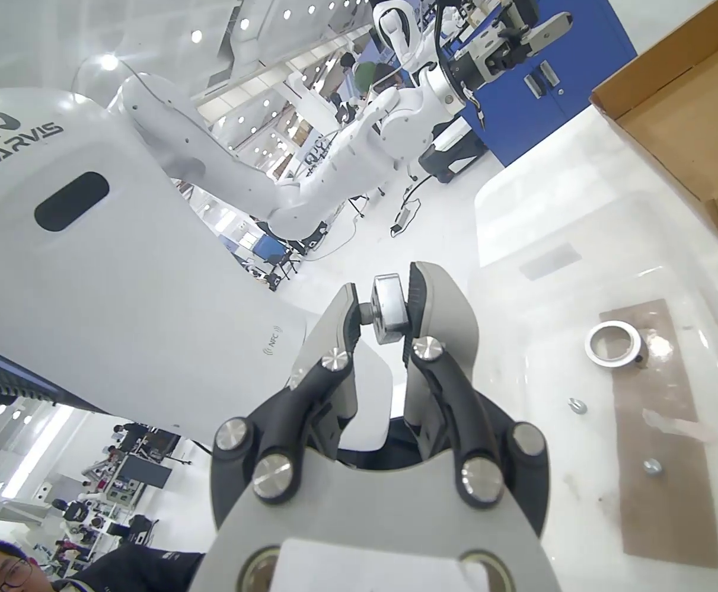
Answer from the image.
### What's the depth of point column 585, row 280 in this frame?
12.3 in

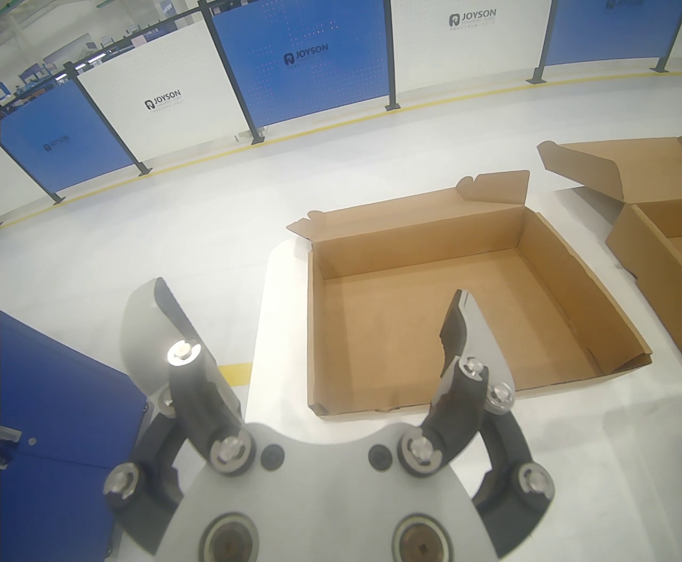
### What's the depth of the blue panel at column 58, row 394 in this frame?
29.1 in

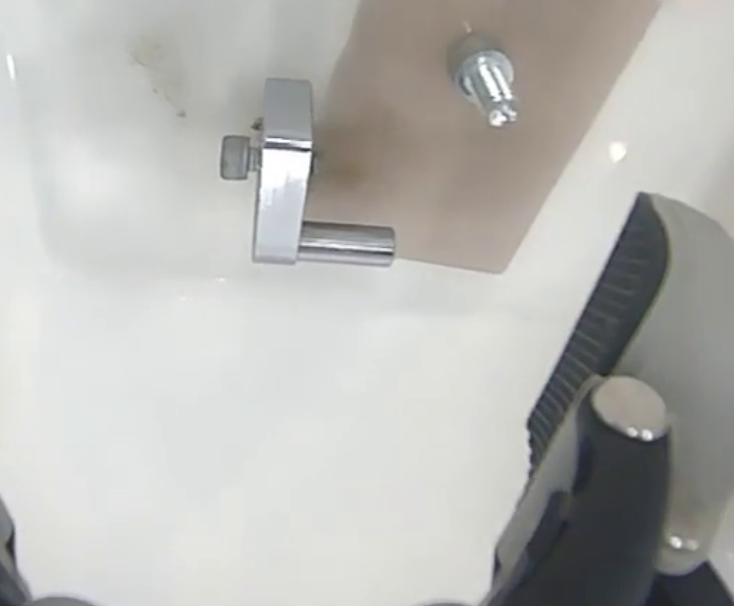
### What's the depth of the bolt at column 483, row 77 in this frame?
5.7 in

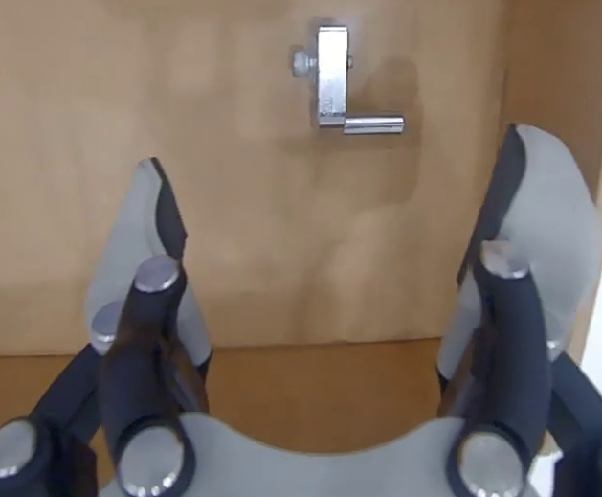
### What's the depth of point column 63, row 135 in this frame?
6.9 in

